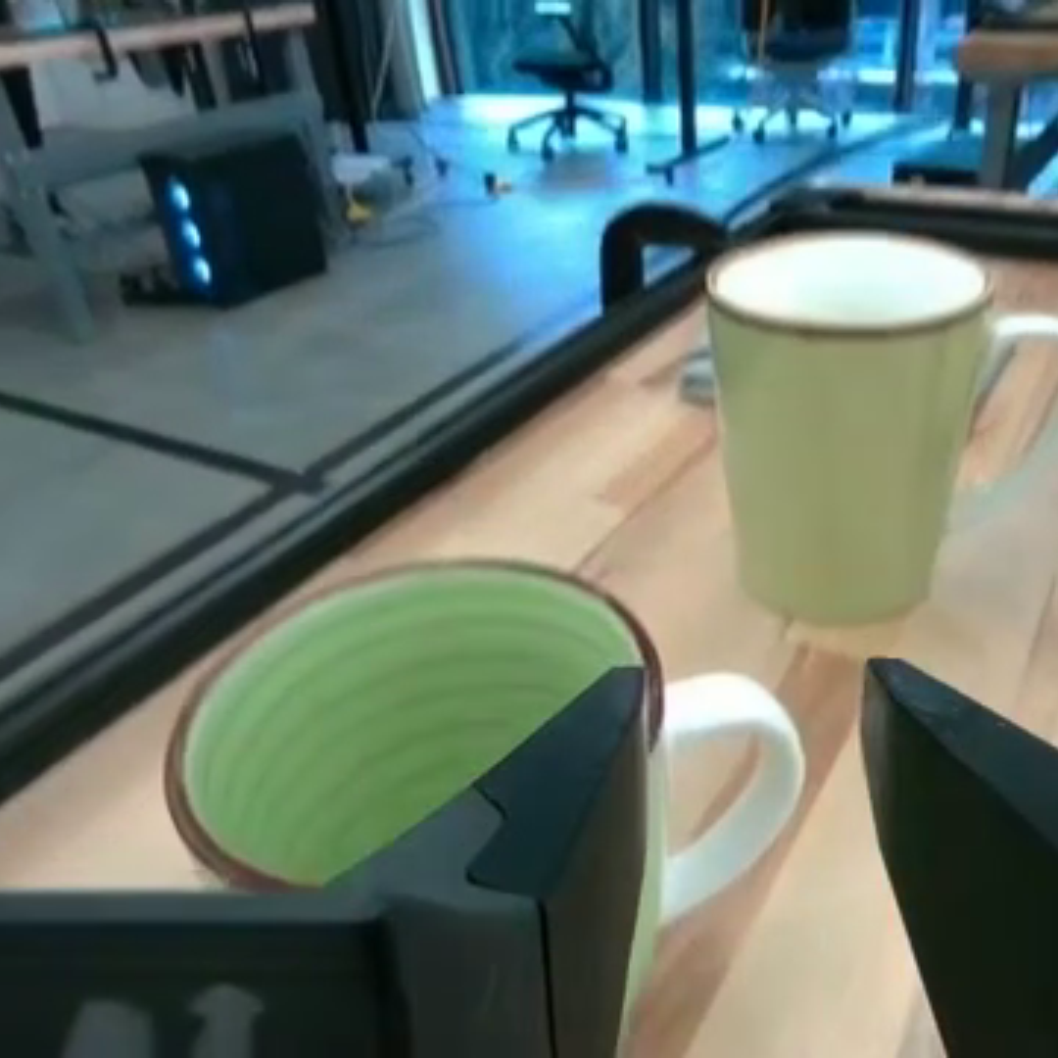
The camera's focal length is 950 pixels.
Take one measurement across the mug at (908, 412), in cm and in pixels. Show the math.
Actual size ≈ 13.3 cm
Edges: (890, 233), (927, 592)
Apparent size = √((927 - 890)² + (592 - 233)²) = 361 px
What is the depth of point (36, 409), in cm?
267.4
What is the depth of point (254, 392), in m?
2.702
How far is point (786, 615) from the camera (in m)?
0.360
